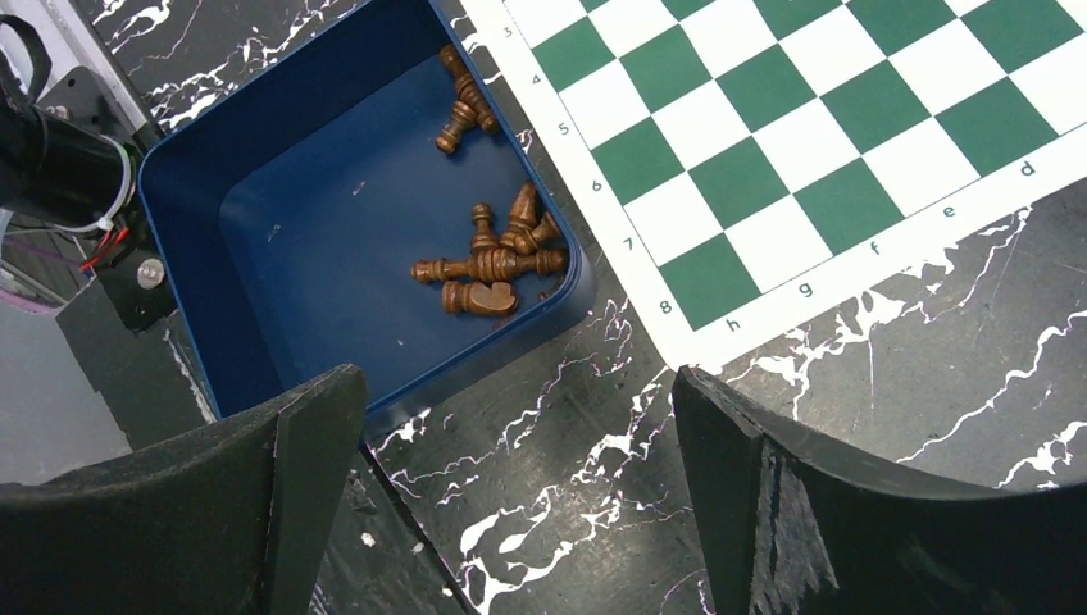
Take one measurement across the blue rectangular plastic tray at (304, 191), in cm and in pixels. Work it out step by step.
Actual size ≈ 19.1 cm
Edge pixels: (188, 326), (511, 140)
Size in pixels = √((511 - 188)² + (326 - 140)²) = 373 px
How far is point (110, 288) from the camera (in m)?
0.349
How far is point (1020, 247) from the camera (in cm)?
24.6
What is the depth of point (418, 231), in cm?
31.1
